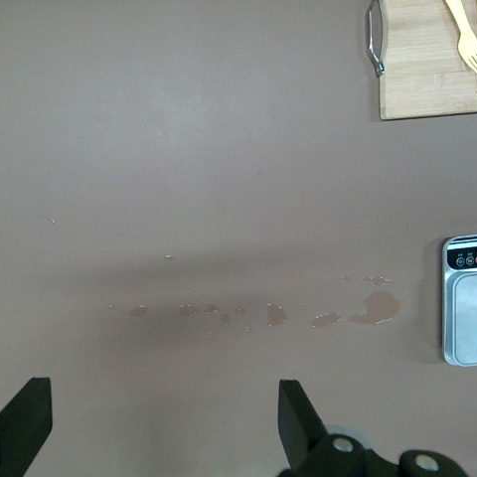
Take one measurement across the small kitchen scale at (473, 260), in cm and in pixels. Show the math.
Real size ≈ 19.6 cm
Edge pixels: (474, 235), (474, 365)
Apparent size = 365 − 235 = 130 px
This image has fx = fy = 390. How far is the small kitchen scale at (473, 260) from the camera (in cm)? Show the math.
Distance = focal length × real size / apparent size = 390 × 19.6 / 130 = 58.8 cm
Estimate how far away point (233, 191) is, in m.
0.559
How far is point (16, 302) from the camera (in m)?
0.580
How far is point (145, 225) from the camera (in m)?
0.565
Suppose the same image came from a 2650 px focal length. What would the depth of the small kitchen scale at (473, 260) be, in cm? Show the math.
Distance = focal length × real size / apparent size = 2650 × 19.6 / 130 = 399.5 cm
